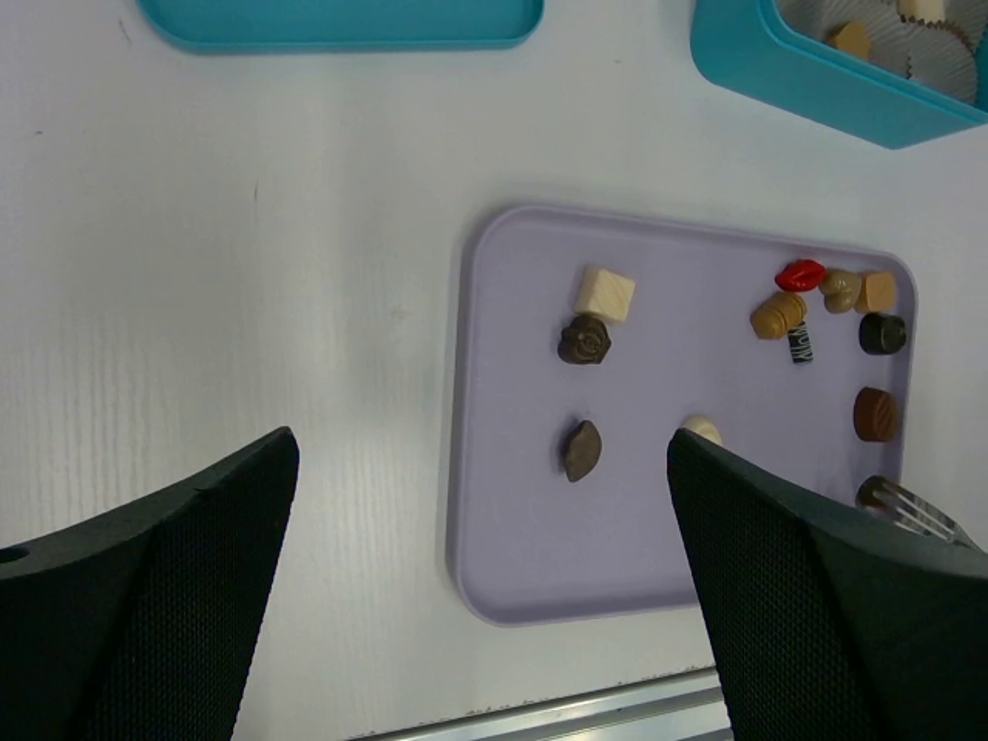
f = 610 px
<question>will need to grip the dark brown chocolate at pixel [584, 343], how wide is it
Use centimeters.</question>
<answer>2.6 centimeters</answer>
<question>how far is it the teal plastic box at pixel [746, 50] to the white chocolate at pixel [605, 292]
Use centimeters.</question>
<answer>14.7 centimeters</answer>
<question>I'm wondering whether the white chocolate at pixel [605, 292] is less wide than 1.5 centimeters.</question>
<answer>nope</answer>
<question>What distance is the white chocolate at pixel [605, 292] from the camera at? Use centimeters.</question>
<answer>31.7 centimeters</answer>
<question>What's the depth of the lavender plastic tray at pixel [547, 548] in this frame? Use centimeters.</question>
<answer>33.2 centimeters</answer>
